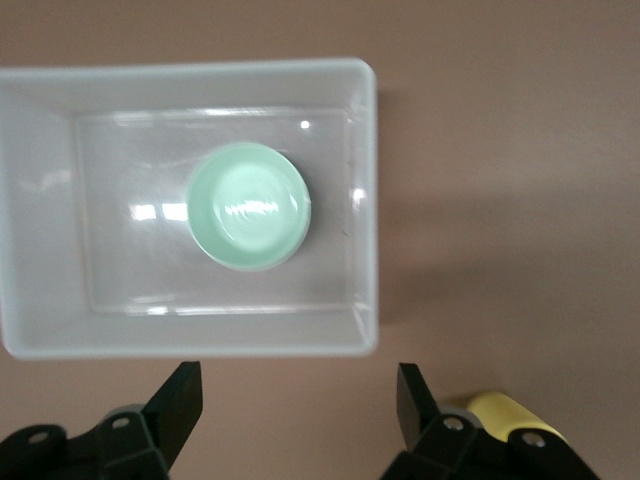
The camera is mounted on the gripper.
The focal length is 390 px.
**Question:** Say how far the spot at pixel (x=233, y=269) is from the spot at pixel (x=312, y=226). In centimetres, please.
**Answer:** 9.9 cm

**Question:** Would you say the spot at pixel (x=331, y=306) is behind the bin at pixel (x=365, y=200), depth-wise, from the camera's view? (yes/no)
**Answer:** Yes

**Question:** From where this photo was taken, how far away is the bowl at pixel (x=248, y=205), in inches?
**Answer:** 16.4 in

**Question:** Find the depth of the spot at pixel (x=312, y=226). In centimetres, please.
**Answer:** 41.9 cm

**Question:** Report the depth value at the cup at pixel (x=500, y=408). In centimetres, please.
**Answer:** 39.4 cm

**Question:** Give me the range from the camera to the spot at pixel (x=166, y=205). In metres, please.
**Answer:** 0.417 m

